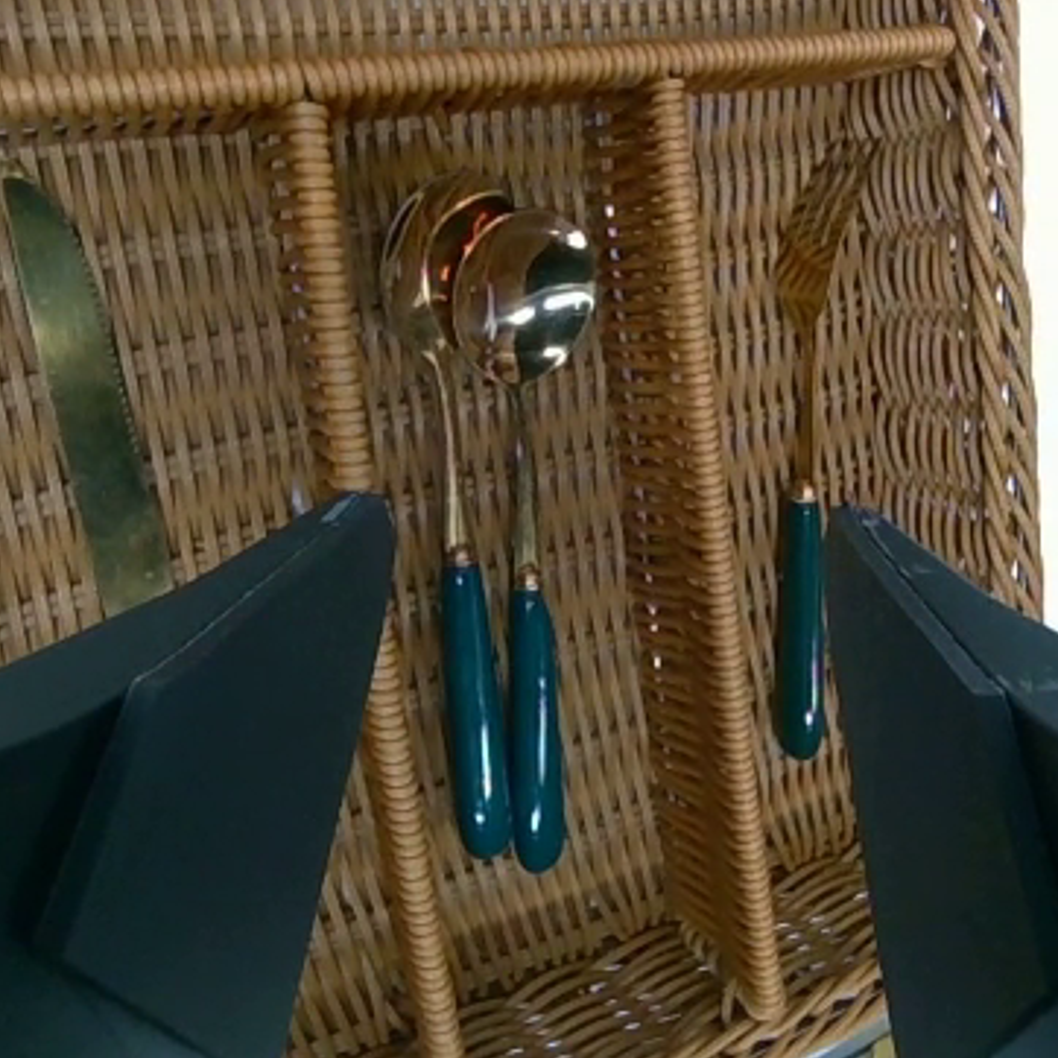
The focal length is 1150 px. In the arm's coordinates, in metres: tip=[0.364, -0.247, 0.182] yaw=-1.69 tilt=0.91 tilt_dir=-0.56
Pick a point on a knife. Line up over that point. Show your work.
Knife: at (68, 320)
Going straight down, the gripper lands at: (375, 434)
Offset right in the picture: about -0.056 m
Offset up in the picture: about 0.024 m
Picture right, in the arm's axes = (cos(yaw), sin(yaw)) = (cos(-1.69), sin(-1.69)) = (-0.119, -0.993)
Picture up, in the arm's axes = (-sin(yaw), cos(yaw)) = (0.993, -0.119)
Move = offset right * picture right + offset up * picture up = -0.056 * (-0.119, -0.993) + 0.024 * (0.993, -0.119) = (0.030, 0.053) m
Goal = tip + move = (0.364, -0.247) + (0.030, 0.053) = (0.394, -0.194) m
Length of the move = sqrt(0.030^2 + 0.053^2) = 0.061 m
Lined up to begin with (within 0.02 m)? 0.061 >= 0.02, so no
